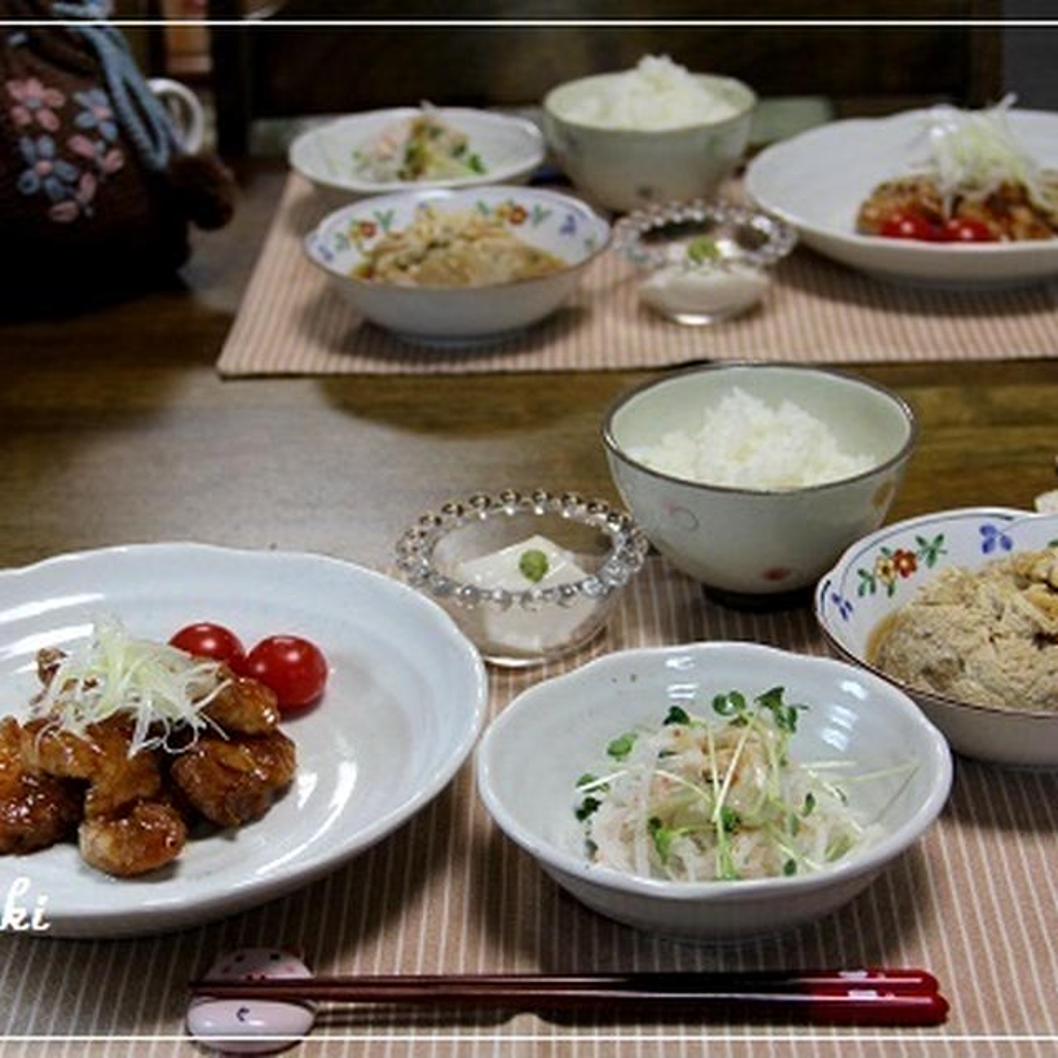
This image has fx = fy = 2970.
[INFO] the floral patterned rice bowl seen at (460, 303) depth value: 1404 millimeters
[INFO] the white serving bowl seen at (688, 676) depth from viewpoint: 1024 millimeters
[INFO] sensor-to-small white bowl with salad seen at (714, 786) distance: 939 millimeters
[INFO] distance between the surface at (820, 47) and the small white bowl with salad seen at (714, 786): 1019 millimeters
[INFO] less depth (the floral patterned bowl seen at (744, 516) vs the red chopstick seen at (633, 989)): The red chopstick
